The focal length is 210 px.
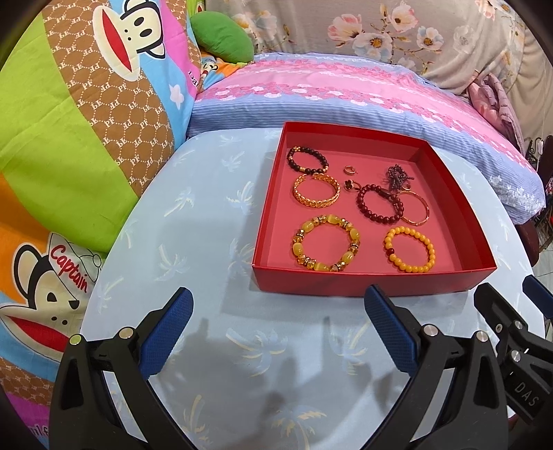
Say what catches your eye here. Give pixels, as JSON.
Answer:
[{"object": "dark-red bracelet", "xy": [380, 207]}, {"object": "gold bangle", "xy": [416, 211]}]

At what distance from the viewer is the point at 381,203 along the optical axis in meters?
0.248

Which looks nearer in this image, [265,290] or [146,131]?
[265,290]

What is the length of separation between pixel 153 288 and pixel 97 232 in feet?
0.439

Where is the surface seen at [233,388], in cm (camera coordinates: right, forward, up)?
(-3.5, 13.2, -13.3)

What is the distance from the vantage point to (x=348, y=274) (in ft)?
0.478

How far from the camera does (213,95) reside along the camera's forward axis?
1.486 ft

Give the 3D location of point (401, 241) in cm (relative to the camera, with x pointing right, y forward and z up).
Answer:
(14.1, 20.9, -1.9)

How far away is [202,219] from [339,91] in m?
0.466

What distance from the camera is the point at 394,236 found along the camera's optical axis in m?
0.214

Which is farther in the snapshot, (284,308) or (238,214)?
(238,214)

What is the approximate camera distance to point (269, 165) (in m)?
0.307

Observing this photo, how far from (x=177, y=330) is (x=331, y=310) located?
13.5 cm

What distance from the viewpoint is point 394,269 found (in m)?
0.189

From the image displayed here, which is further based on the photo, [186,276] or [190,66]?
[190,66]

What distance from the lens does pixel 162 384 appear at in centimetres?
12.8

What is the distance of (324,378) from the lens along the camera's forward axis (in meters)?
0.136

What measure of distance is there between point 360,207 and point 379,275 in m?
0.120
